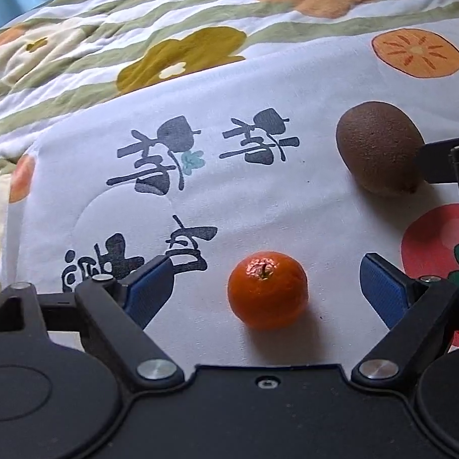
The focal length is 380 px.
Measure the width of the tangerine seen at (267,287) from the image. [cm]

3.5 cm

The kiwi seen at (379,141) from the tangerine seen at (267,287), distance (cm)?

9.8 cm

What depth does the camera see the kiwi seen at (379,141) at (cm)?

19.5 cm

